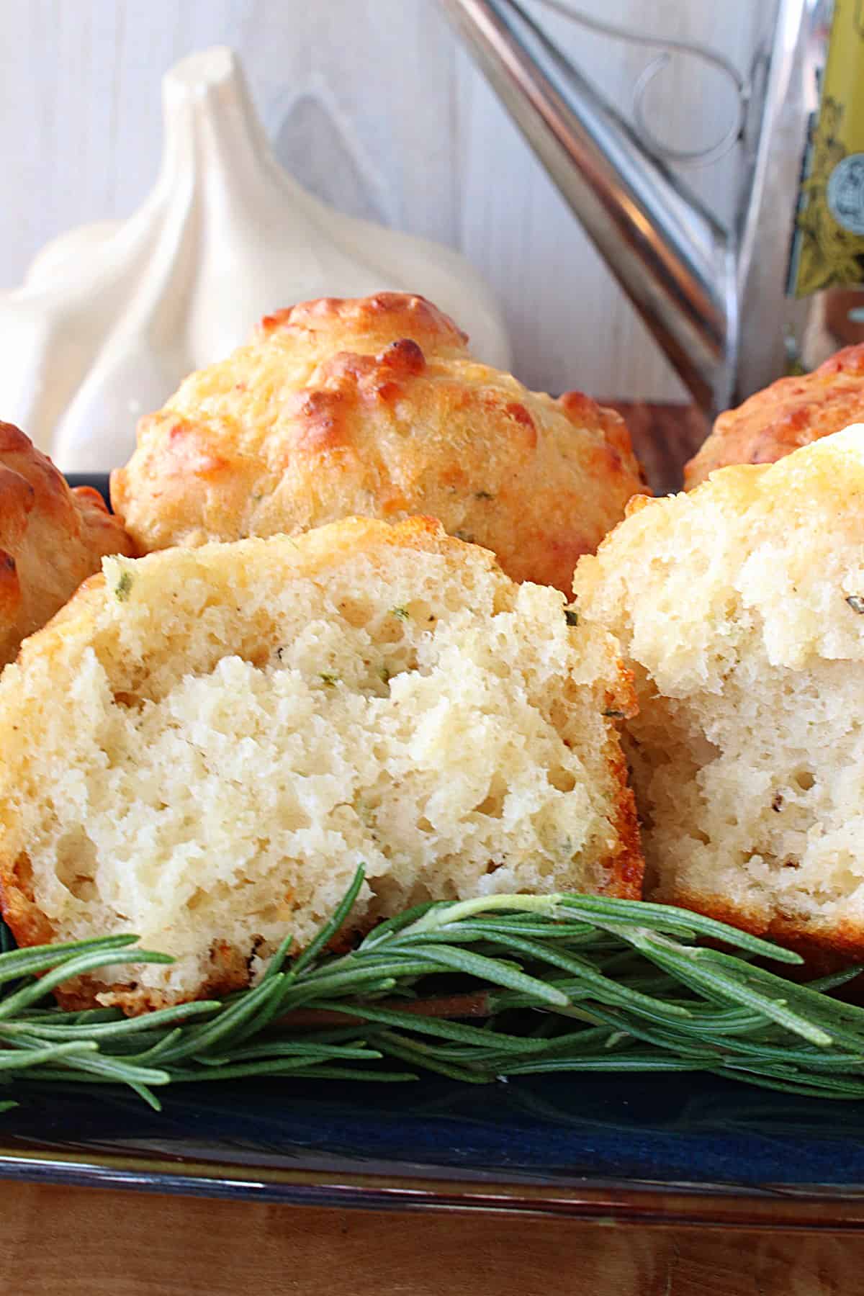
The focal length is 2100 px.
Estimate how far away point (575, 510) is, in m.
0.305
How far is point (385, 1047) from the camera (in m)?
0.248
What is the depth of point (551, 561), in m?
0.301
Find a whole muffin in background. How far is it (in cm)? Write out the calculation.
Pixel: (376, 441)
Edges: (139, 425), (636, 464)
Size in the image = √((636 − 139)² + (464 − 425)²) = 499 px
Real size ≈ 7.2 cm
Distance = focal length × real size / size in the image = 2100 × 7.2 / 499 = 30.3 cm
